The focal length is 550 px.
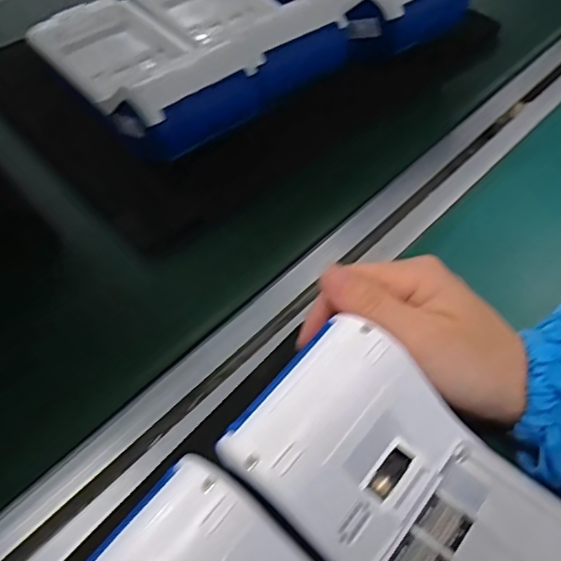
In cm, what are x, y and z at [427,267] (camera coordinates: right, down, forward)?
(6.5, -0.6, 23.8)

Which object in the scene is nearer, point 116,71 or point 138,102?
point 138,102

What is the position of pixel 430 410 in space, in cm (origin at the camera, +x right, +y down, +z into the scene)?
(6.1, 5.3, 21.8)

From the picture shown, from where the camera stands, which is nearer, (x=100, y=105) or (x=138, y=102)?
(x=138, y=102)

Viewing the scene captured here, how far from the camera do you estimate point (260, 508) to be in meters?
0.188

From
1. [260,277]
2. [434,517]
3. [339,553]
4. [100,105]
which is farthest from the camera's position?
[260,277]

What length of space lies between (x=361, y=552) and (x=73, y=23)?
0.418m

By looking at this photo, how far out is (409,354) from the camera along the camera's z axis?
0.217 m

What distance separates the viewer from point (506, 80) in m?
0.488

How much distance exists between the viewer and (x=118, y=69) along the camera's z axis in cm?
41.0

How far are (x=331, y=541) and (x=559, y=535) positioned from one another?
0.315 feet

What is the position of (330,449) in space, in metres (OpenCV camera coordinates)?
(0.018, 0.061, 0.194)

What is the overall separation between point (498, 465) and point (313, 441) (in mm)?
87

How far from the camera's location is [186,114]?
1.089ft

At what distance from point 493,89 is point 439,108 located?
49 mm

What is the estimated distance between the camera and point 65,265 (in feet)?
1.615

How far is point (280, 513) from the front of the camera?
0.190 meters

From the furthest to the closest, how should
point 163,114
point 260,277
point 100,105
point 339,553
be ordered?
point 260,277 → point 100,105 → point 163,114 → point 339,553

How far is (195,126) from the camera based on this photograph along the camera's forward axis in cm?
33.8

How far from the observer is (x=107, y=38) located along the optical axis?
1.412 ft

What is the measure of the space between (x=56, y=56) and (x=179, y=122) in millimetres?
144

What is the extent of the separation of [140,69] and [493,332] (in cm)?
31.3

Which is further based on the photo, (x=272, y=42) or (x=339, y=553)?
(x=272, y=42)
